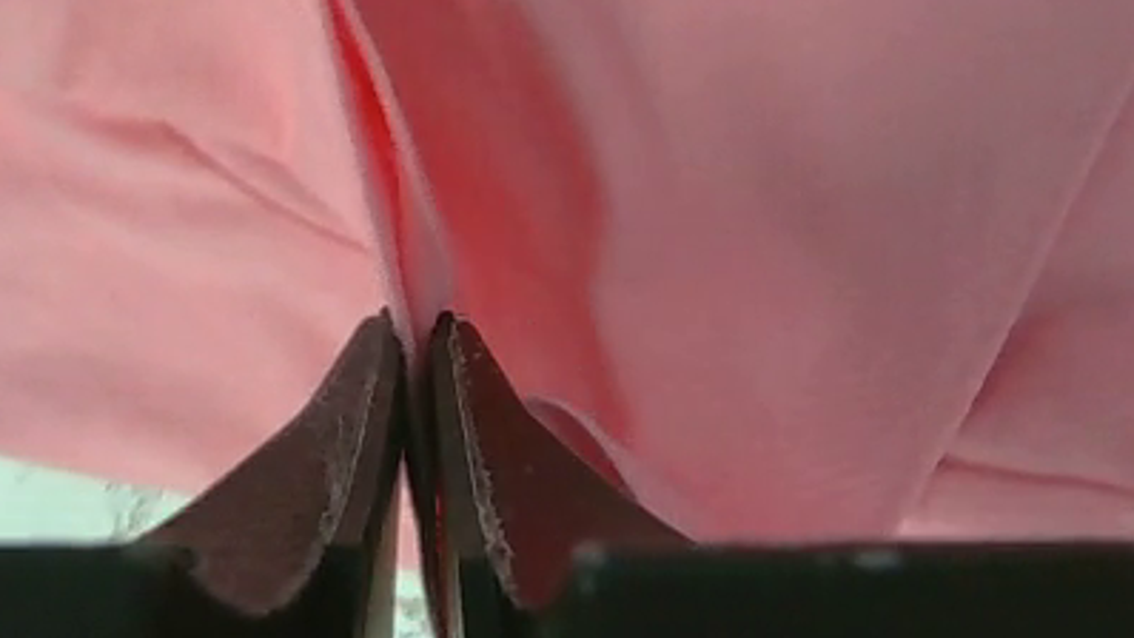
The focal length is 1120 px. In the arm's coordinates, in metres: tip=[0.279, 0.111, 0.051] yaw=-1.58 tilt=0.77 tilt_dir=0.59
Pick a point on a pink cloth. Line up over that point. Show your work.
Pink cloth: at (807, 9)
Going straight down, the gripper lands at: (430, 336)
Offset right in the image ~ 0.041 m
Offset up in the image ~ 0.043 m
Image right, in the arm's axes = (cos(yaw), sin(yaw)) = (cos(-1.58), sin(-1.58)) = (-0.009, -1.000)
Image up, in the arm's axes = (-sin(yaw), cos(yaw)) = (1.000, -0.009)
Move = offset right * image right + offset up * image up = 0.041 * (-0.009, -1.000) + 0.043 * (1.000, -0.009) = (0.043, -0.041) m
Goal = tip + move = (0.279, 0.111) + (0.043, -0.041) = (0.322, 0.070) m
Length of the move = sqrt(0.043**2 + (-0.041)**2) = 0.059 m
Already lined up (within 0.02 m)? 0.059 >= 0.02, so no
